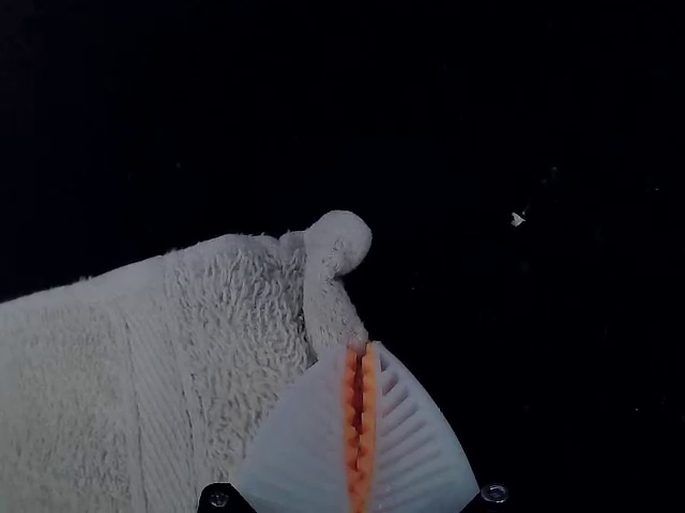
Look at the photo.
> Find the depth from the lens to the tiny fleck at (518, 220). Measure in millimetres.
Depth: 112 mm.
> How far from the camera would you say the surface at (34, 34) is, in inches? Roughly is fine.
Looks like 8 in.
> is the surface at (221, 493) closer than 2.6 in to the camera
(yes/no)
No
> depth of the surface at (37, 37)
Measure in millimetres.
About 204 mm.
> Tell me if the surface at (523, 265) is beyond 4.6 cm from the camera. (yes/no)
Yes
